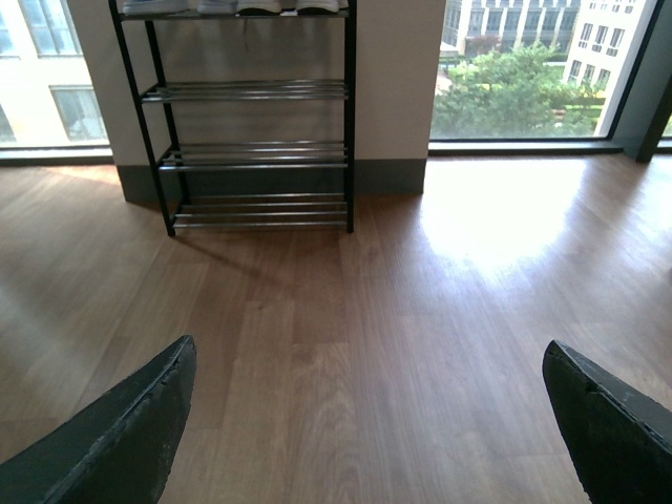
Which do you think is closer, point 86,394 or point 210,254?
point 86,394

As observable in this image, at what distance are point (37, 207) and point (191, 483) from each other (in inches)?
43.83

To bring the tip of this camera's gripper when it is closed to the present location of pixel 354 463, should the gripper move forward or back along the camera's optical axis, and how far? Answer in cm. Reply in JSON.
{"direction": "forward", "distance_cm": 50.6}

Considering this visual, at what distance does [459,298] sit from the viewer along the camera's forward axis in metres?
0.92

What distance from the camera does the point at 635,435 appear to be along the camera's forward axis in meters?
0.07

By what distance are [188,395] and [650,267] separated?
47.82 inches

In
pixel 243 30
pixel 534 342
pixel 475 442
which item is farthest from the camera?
pixel 243 30

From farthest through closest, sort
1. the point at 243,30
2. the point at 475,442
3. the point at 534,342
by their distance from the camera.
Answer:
the point at 243,30 > the point at 534,342 > the point at 475,442

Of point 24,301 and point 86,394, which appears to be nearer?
point 86,394

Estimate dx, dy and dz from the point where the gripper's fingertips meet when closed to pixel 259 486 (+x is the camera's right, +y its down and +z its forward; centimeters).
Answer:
(-11.4, 29.8, 47.8)

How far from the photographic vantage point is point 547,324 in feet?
2.76

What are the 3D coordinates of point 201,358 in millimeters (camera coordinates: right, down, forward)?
(-250, 188, 772)

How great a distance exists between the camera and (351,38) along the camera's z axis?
92.4 cm

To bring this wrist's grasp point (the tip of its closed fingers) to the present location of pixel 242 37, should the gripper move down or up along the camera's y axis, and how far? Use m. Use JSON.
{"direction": "up", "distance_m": 0.570}

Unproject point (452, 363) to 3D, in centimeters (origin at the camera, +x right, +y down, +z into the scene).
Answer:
(21.0, 19.5, 76.0)

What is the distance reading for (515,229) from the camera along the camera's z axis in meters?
1.17

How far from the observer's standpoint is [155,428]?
7.9 cm

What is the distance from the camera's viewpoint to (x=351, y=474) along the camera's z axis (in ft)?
1.95

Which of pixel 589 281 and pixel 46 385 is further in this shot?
pixel 589 281

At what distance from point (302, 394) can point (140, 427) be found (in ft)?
2.18

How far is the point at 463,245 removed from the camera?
3.612ft

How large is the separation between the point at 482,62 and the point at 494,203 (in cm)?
53.4

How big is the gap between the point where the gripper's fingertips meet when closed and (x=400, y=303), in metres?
0.81

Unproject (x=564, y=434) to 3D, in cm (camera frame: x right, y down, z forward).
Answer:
(5.0, 3.9, 9.0)

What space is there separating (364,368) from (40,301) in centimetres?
72.0

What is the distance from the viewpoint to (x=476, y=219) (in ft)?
4.00

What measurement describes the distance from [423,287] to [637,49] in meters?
1.27
